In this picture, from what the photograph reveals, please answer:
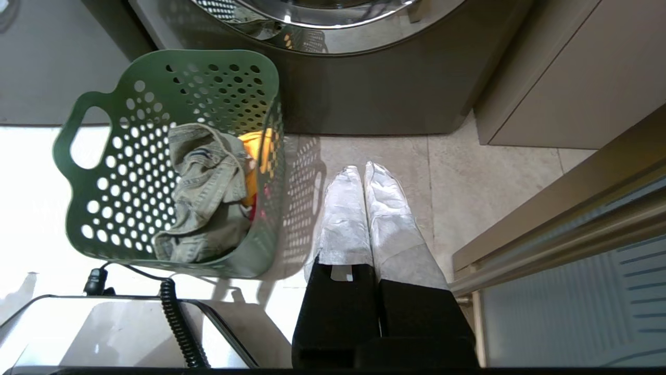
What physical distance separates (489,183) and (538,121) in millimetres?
177

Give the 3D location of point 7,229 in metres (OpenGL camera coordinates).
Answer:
(-0.776, -0.100, -0.782)

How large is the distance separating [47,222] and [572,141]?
4.269ft

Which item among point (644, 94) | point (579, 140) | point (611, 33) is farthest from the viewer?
point (579, 140)

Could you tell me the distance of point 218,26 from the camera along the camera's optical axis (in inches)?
22.19

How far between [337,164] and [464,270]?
38.5cm

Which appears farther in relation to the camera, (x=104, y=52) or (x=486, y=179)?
(x=486, y=179)

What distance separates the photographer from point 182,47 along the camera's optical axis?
24.65 inches

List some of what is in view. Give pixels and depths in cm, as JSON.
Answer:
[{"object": "basket", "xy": [125, 198], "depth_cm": 58.7}]

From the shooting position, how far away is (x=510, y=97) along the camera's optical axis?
705mm

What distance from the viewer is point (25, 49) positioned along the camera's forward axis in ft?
2.141

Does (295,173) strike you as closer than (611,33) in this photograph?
No

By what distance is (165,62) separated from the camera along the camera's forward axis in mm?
607

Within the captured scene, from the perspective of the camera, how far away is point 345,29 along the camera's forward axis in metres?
0.541

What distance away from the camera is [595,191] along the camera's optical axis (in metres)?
0.316

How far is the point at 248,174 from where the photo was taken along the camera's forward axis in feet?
2.167

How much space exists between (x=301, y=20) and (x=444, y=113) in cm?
40.8

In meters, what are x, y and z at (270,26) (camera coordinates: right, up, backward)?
(-0.103, 0.265, -0.546)
